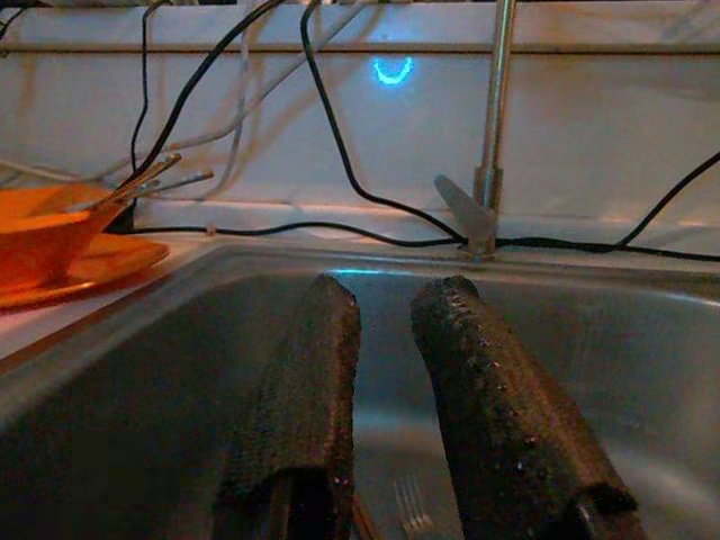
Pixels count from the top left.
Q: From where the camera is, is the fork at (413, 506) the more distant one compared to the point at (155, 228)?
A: no
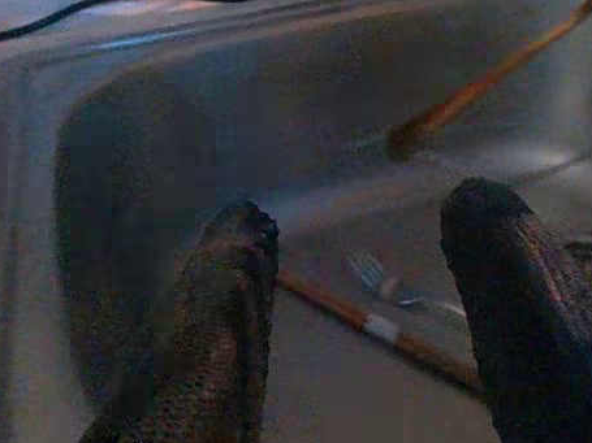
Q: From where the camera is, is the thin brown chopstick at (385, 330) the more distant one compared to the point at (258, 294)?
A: yes
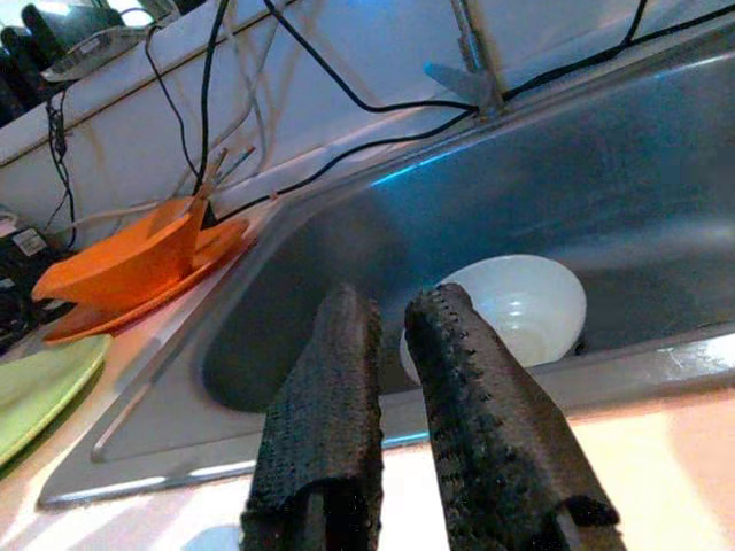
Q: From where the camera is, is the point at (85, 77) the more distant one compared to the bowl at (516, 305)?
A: yes
